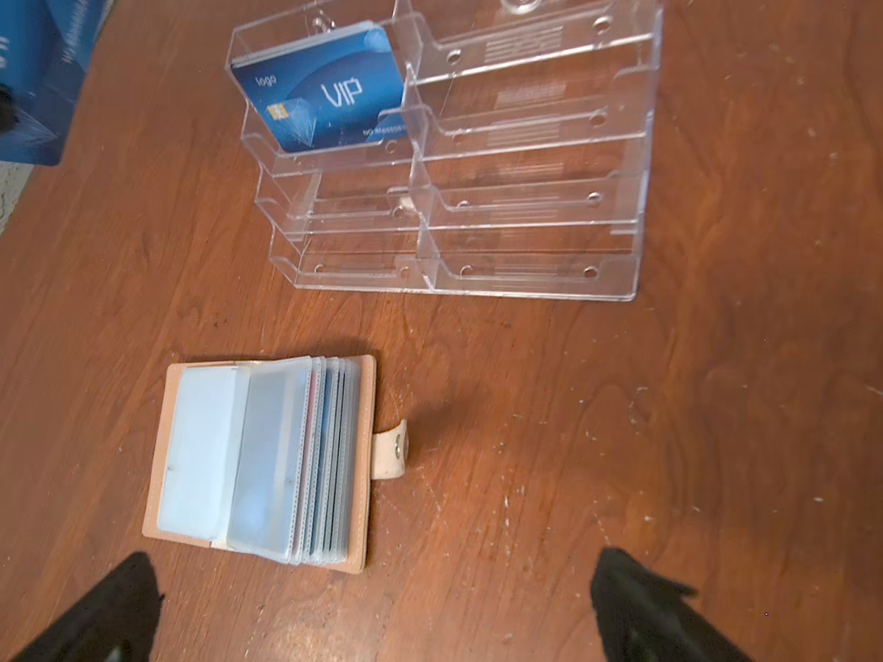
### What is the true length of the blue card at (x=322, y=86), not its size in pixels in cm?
7.8 cm.

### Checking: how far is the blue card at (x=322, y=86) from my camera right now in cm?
22.2 cm.

